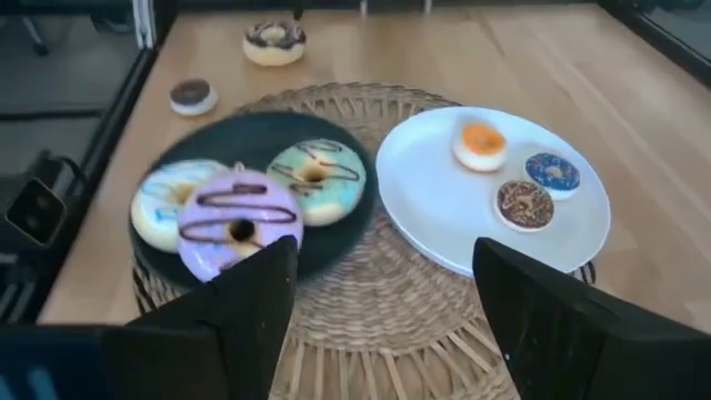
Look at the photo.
distance from camera to the point at column 148, row 75? Measure in mm.
The depth is 460 mm.
how much further back is the point at column 531, row 78 compared to the point at column 147, row 228
Measure in mm.
About 220 mm further away.
Say the depth of the chocolate donut at column 273, row 41. Measure in mm.
About 456 mm from the camera.
Work out how far the point at column 457, row 322 is from the camera's viewpoint. Measure in mm.
It's 250 mm away.
How much farther away does the point at column 53, row 91 sit than the point at column 210, row 147? Measure in mm.
1245 mm farther.
what is distance of the point at column 308, row 142 to the camera
Measure in mm.
Somewhere near 315 mm.
